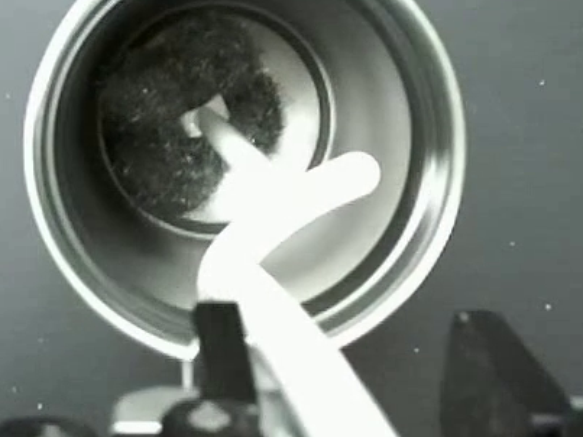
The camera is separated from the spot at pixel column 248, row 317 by 16.3cm.
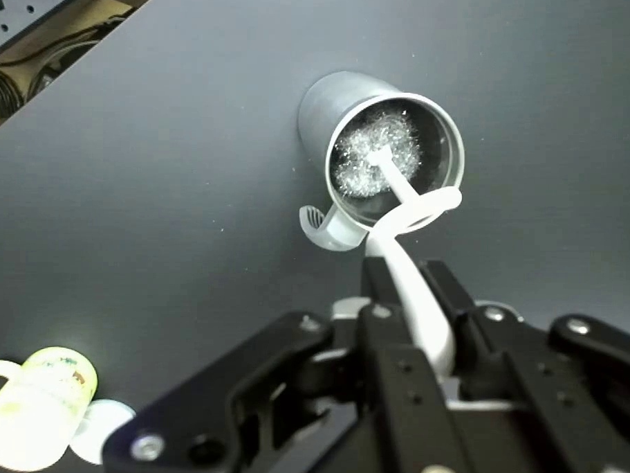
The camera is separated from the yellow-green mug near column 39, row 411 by 50.6cm.
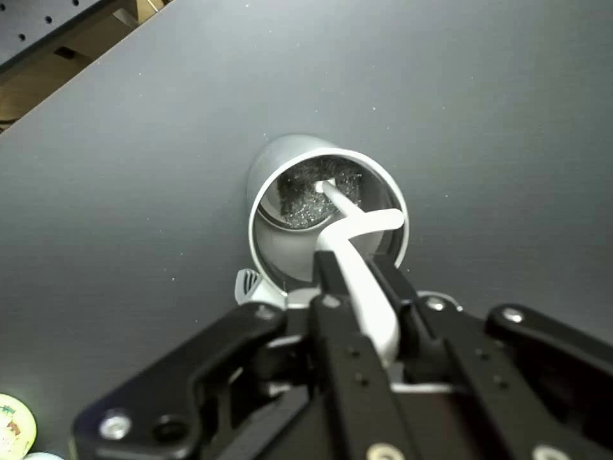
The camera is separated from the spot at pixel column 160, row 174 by 45.7cm.
